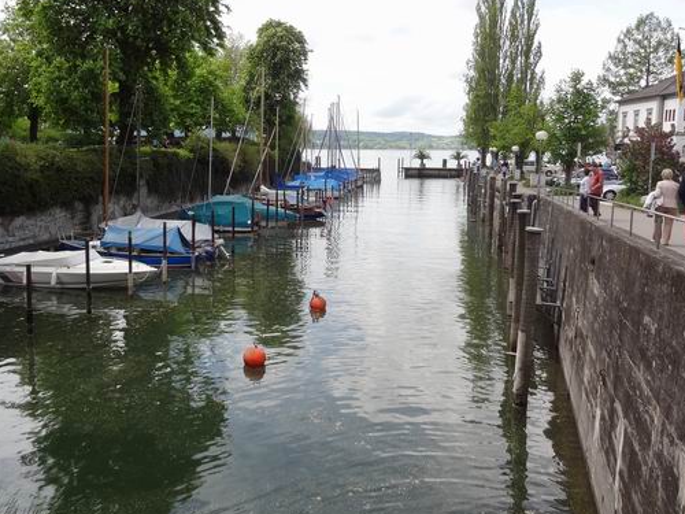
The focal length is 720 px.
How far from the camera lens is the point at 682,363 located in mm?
7053

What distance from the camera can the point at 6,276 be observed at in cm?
2428

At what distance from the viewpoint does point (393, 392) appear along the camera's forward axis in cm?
1540

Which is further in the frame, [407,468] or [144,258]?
[144,258]

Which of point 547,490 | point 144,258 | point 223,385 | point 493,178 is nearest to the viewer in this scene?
point 547,490

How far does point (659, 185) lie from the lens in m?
15.9

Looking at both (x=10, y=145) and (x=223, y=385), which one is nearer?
(x=223, y=385)

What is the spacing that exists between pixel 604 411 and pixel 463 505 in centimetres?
244

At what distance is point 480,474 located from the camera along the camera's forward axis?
38.9 ft

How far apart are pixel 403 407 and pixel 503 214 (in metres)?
20.7

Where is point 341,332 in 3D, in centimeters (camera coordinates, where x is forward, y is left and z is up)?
(2018, 3, -208)

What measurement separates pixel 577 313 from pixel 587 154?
120ft

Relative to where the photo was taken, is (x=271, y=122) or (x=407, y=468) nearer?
(x=407, y=468)

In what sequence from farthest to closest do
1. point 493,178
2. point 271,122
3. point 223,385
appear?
point 271,122, point 493,178, point 223,385

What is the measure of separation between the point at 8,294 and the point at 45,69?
17359 millimetres

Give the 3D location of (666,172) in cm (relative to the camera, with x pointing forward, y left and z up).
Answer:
(1592, -697, 185)

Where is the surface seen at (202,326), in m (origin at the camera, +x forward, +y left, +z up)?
(20.40, 3.98, -1.97)

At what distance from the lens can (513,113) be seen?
231 ft

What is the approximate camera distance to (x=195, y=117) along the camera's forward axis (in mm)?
58420

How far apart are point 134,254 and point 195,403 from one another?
1506 centimetres

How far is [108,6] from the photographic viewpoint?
35.4m

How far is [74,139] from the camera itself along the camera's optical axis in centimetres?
4683

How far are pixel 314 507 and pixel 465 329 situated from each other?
11.2 metres
